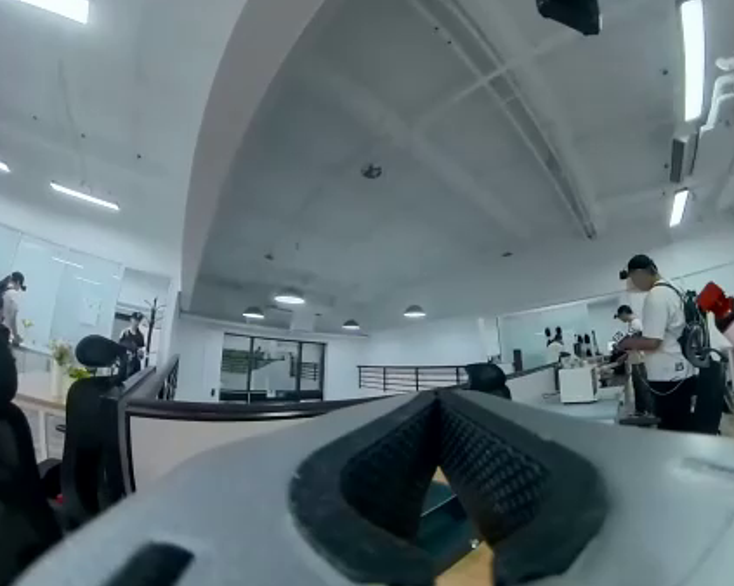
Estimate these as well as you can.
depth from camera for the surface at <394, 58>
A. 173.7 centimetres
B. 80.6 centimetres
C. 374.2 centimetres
A.
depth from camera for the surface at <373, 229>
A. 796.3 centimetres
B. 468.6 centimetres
B.
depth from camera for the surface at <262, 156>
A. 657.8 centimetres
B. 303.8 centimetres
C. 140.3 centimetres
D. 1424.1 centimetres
B.
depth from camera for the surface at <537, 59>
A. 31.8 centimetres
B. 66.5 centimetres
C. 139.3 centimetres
C.
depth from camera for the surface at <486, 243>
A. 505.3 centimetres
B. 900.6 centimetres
A.
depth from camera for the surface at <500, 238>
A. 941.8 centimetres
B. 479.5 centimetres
B.
